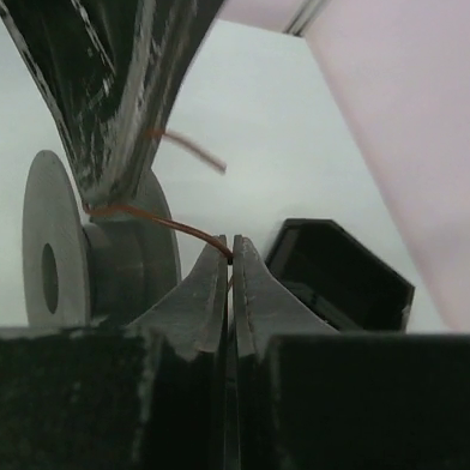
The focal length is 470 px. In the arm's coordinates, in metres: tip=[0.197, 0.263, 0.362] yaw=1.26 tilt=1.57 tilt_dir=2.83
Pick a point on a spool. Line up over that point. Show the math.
Spool: pixel (97, 271)
Spot straight below the gripper: (38, 444)
Offset right in the image ≈ -0.003 m
Offset up in the image ≈ 0.097 m
Image right, in the arm's axes = (cos(yaw), sin(yaw)) = (cos(1.26), sin(1.26)) = (0.306, 0.952)
Image up, in the arm's axes = (-sin(yaw), cos(yaw)) = (-0.952, 0.306)
Move = offset right × image right + offset up × image up = -0.003 × (0.306, 0.952) + 0.097 × (-0.952, 0.306) = (-0.093, 0.027) m
Target = tip + move = (0.197, 0.263) + (-0.093, 0.027) = (0.104, 0.290) m
Length of the move = √((-0.093)² + 0.027²) = 0.097 m
Lined up before the move (within 0.02 m)? 0.097 ≥ 0.02, so no
